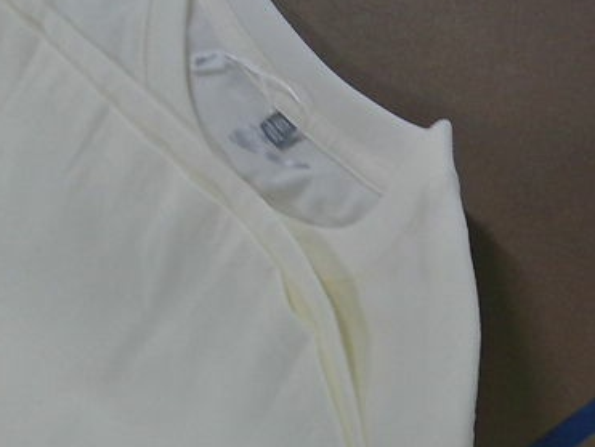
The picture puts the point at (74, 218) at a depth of 13.2in.
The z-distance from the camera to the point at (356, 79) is 12.2in.
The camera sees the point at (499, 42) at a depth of 11.5in.
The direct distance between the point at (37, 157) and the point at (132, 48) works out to 2.6in.
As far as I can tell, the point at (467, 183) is 11.3in from the camera.
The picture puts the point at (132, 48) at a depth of 13.1in.
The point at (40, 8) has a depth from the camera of 13.9in.
